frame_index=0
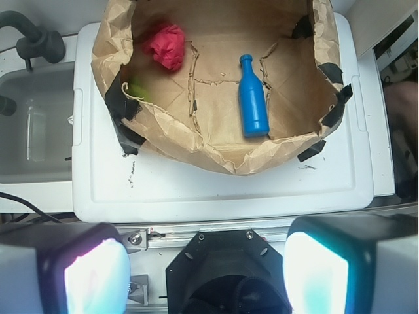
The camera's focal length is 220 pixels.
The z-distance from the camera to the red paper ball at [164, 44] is 25.9 centimeters.
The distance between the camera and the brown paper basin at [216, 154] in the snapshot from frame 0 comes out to 16.3 centimeters.
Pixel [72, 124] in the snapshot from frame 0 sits 32.5 centimeters from the camera.
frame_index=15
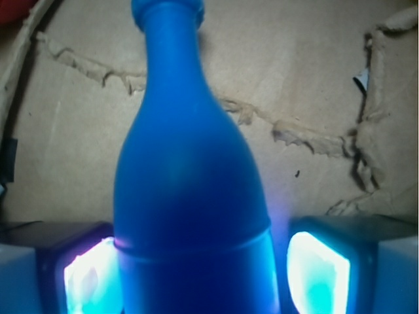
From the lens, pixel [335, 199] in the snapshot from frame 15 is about 6.1 centimeters away.
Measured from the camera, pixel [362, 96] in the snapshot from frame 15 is 6.0 centimeters away.
